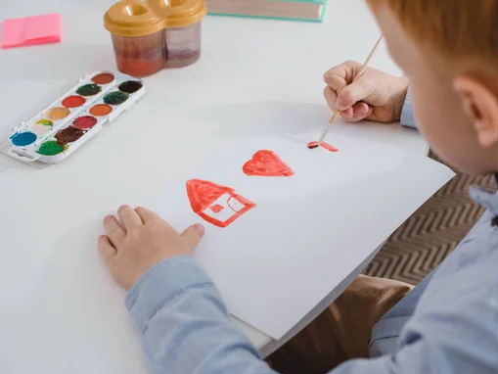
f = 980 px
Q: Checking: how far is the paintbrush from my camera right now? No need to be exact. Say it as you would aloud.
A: one hundred thirteen centimetres
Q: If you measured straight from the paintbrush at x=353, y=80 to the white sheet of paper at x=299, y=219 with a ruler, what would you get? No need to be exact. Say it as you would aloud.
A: twenty-three centimetres
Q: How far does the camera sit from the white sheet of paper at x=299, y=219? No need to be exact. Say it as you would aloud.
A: ninety-seven centimetres
